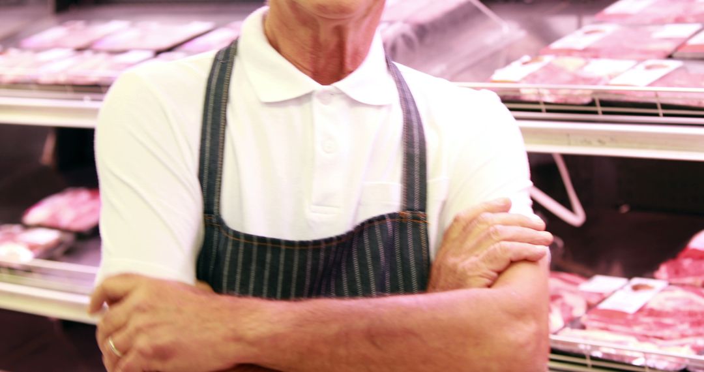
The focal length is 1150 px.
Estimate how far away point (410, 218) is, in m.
1.337
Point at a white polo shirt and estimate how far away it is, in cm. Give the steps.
Location: (286, 155)
Endpoints: (99, 169), (518, 134)
Apparent size = sqrt((518 - 99)^2 + (169 - 134)^2) = 420 px
Physical size: about 48.8 cm
Depth = focal length * physical size / apparent size = 1150 * 48.8 / 420 = 133.6 cm
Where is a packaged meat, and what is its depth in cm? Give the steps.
Location: (558, 77)
Endpoints: (492, 81), (635, 62)
Apparent size = sqrt((635 - 492)^2 + (81 - 62)^2) = 144 px
Physical size: about 21.0 cm
Depth = focal length * physical size / apparent size = 1150 * 21.0 / 144 = 167.7 cm
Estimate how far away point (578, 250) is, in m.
1.860
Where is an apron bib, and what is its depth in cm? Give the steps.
Location: (319, 258)
Endpoints: (203, 193), (429, 256)
Apparent size = sqrt((429 - 203)^2 + (256 - 193)^2) = 235 px
Physical size: about 27.3 cm
Depth = focal length * physical size / apparent size = 1150 * 27.3 / 235 = 133.6 cm
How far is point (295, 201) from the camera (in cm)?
133.1
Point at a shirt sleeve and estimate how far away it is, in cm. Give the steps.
Location: (144, 187)
Endpoints: (128, 73), (159, 276)
Apparent size = sqrt((159 - 128)^2 + (276 - 73)^2) = 205 px
Physical size: about 22.9 cm
Depth = focal length * physical size / apparent size = 1150 * 22.9 / 205 = 128.5 cm
